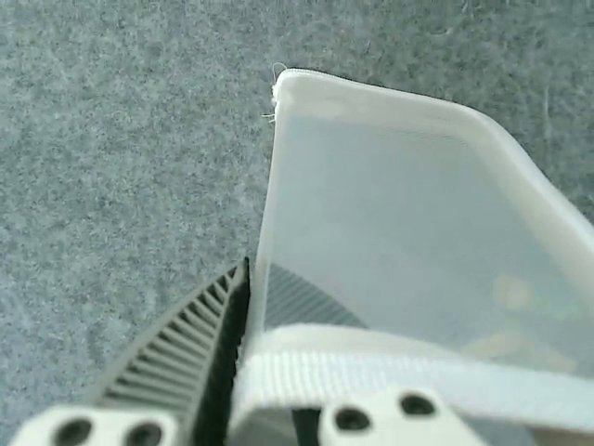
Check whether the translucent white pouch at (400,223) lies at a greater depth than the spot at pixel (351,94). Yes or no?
No.
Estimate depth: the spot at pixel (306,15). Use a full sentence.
The z-distance from the camera to the spot at pixel (306,15) is 10 inches.
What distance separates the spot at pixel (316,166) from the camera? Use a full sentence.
From where the picture was taken, the spot at pixel (316,166) is about 7 inches away.
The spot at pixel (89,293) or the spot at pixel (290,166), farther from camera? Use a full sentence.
Given the spot at pixel (89,293) and the spot at pixel (290,166), the farther one from the lens is the spot at pixel (89,293).
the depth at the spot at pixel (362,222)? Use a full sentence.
In this image, the depth of the spot at pixel (362,222) is roughly 7 inches.
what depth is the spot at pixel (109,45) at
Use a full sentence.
Seen from the camera, the spot at pixel (109,45) lies at a depth of 10 inches.
